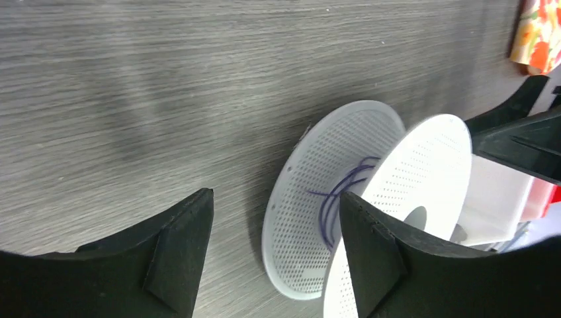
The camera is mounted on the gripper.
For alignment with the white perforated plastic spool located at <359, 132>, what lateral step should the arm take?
right 7.3 cm

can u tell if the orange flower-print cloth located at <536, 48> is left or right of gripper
right

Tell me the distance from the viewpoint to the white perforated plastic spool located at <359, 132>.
approx. 25.4 cm

